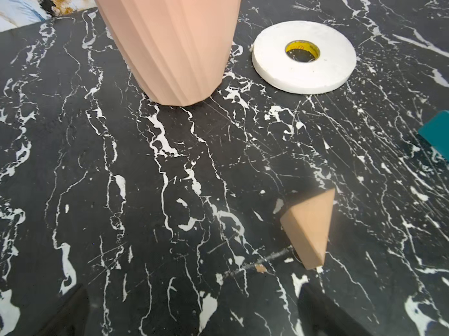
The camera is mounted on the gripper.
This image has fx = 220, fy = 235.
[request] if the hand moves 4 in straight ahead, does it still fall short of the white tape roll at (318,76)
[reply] Yes
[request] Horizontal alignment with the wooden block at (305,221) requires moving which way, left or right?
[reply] right
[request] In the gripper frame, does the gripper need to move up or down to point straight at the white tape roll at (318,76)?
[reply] up
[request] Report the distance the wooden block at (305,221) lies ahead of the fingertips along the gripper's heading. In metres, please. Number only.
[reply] 0.061
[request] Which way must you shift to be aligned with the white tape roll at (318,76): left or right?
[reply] right
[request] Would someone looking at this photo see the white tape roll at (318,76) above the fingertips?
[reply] Yes
